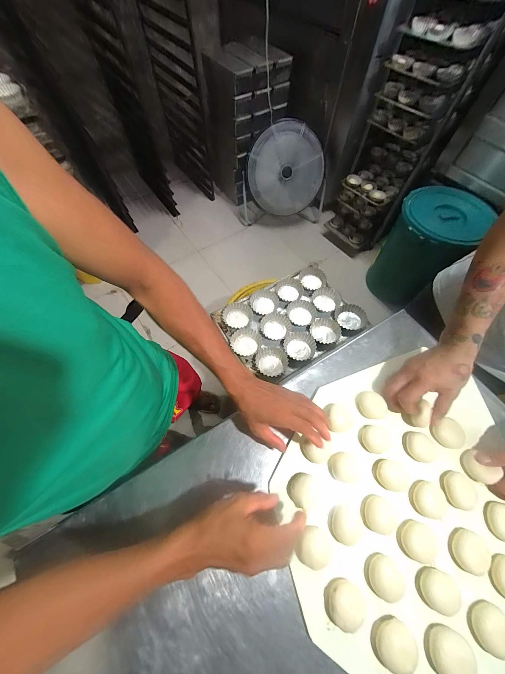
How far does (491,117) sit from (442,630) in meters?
1.845

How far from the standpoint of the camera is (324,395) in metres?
0.465

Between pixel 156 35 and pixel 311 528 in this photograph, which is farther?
pixel 156 35

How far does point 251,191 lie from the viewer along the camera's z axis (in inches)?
66.40

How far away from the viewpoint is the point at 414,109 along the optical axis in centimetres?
109.4

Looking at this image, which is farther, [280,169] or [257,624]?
[280,169]

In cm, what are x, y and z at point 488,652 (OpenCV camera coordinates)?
(31.2, 41.7, 30.9)

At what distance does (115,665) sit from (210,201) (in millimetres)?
2132

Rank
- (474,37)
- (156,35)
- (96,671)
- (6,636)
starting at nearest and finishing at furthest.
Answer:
(6,636), (96,671), (474,37), (156,35)

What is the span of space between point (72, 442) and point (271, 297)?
68.2 centimetres

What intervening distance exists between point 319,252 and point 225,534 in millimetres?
1921

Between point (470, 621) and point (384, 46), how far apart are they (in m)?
1.891

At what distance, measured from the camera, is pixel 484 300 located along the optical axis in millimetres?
369

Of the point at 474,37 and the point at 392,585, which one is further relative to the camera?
the point at 474,37

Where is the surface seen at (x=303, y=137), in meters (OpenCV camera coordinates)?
(0.305, -1.196, 1.404)

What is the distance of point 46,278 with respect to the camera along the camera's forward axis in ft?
0.609

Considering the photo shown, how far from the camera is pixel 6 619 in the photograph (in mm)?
210

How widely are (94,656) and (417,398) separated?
23.06 inches

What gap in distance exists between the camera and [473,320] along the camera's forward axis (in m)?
0.376

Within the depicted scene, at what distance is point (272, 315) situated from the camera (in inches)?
31.12

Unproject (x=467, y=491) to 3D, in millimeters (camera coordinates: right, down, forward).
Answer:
(349, 252, 380)

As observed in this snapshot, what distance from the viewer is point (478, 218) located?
3.387ft

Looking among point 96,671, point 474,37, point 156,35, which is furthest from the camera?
point 156,35
